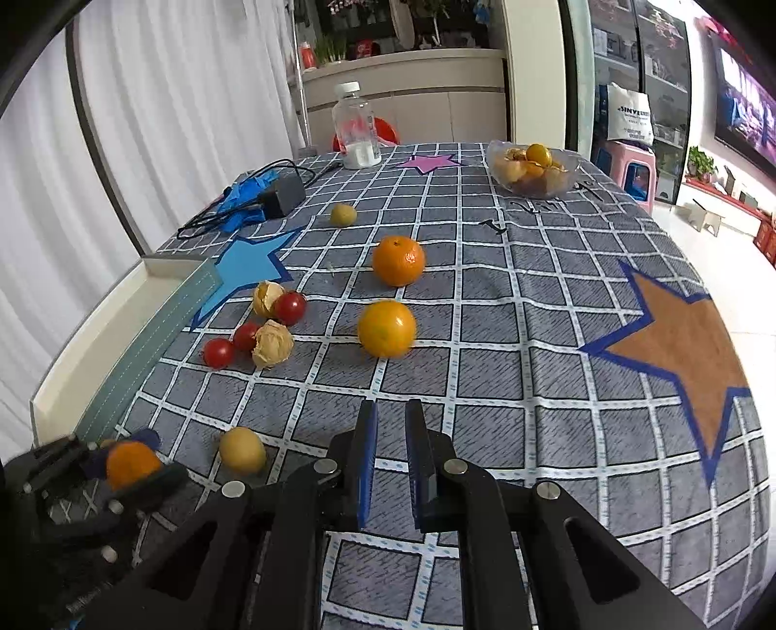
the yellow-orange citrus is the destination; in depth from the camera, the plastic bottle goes closer
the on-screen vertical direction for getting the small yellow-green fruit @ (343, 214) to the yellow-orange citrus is down
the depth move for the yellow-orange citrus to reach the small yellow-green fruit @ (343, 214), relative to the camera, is farther
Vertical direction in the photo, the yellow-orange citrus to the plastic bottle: up.
